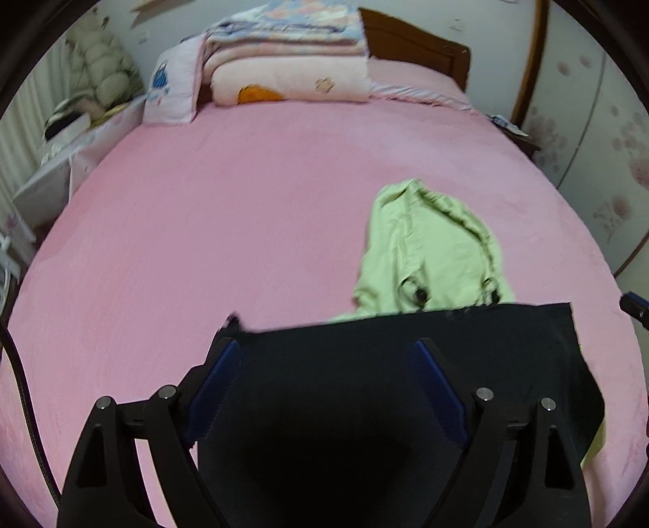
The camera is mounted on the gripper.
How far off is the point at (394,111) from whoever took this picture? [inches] 30.5 inches
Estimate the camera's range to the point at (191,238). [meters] 0.343 meters
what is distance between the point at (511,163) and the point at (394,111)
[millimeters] 475 millimeters
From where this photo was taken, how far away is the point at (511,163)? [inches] 23.9 inches
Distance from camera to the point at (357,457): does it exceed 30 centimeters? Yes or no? no
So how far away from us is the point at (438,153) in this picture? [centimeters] 56.7 centimeters
